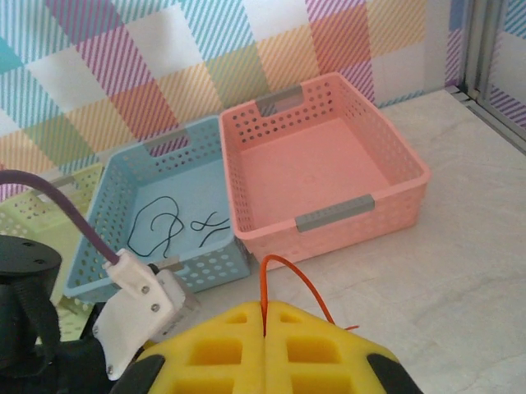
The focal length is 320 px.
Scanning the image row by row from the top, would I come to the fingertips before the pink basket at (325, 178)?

No.

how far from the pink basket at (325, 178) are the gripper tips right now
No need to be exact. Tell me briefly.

About 40 cm from the pink basket.

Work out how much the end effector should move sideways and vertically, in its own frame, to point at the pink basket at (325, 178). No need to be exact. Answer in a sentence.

It's 9 cm right and 11 cm down in the gripper's frame.

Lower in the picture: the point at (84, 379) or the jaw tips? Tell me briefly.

The point at (84, 379) is lower in the picture.

